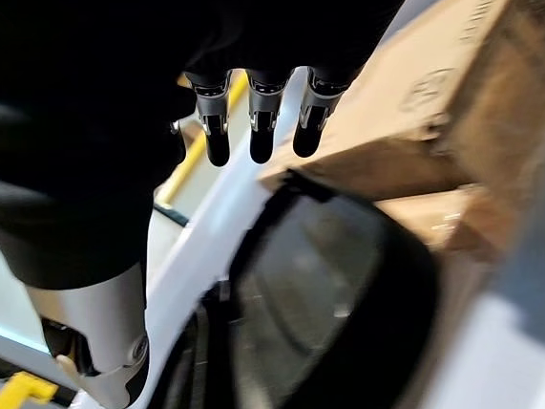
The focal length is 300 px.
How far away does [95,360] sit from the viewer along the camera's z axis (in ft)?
0.258

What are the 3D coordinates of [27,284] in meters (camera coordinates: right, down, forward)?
(-0.055, 0.018, 0.063)

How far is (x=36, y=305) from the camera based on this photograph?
6.8 centimetres

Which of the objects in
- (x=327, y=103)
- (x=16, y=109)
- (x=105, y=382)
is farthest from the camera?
(x=327, y=103)

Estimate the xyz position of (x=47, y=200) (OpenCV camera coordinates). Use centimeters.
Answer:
(-4.0, -0.1, 5.0)

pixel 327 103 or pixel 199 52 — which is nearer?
pixel 199 52

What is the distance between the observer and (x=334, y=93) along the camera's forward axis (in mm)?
124

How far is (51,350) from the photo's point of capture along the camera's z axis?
2.96 inches

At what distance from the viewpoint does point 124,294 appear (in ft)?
0.241

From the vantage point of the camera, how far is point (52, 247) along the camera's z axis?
5.8 centimetres

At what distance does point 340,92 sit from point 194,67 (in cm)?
6.0

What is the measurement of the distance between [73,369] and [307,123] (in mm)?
131

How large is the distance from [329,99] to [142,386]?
0.420ft

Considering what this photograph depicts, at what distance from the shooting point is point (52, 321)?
71 millimetres

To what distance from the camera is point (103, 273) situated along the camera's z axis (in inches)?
2.62

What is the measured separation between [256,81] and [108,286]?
3.92 inches

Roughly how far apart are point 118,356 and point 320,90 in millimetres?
117

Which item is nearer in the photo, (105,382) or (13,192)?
(13,192)

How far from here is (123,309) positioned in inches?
2.95

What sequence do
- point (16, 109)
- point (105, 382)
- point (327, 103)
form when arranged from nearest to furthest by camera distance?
point (16, 109), point (105, 382), point (327, 103)

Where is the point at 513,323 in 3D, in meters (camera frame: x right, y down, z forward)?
(0.115, 0.057, 0.153)

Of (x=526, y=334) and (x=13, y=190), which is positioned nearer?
(x=13, y=190)
